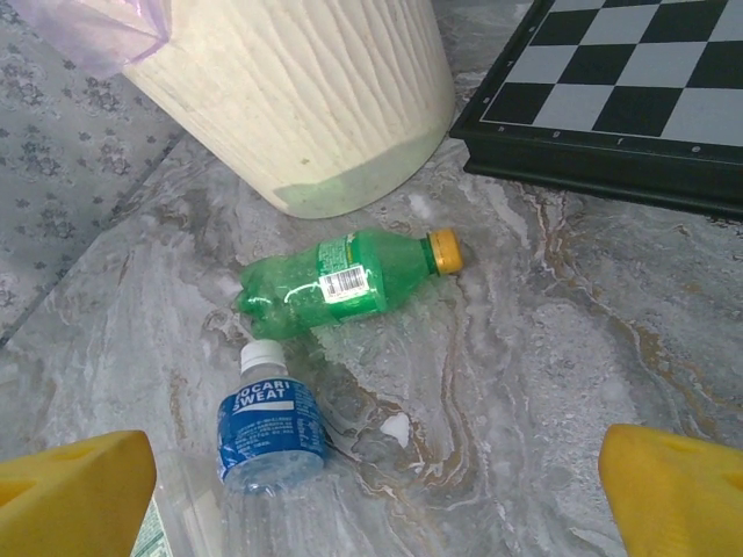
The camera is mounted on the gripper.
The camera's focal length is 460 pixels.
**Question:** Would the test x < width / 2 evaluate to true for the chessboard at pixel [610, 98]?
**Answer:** no

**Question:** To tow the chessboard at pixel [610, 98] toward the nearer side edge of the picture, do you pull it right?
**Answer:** yes

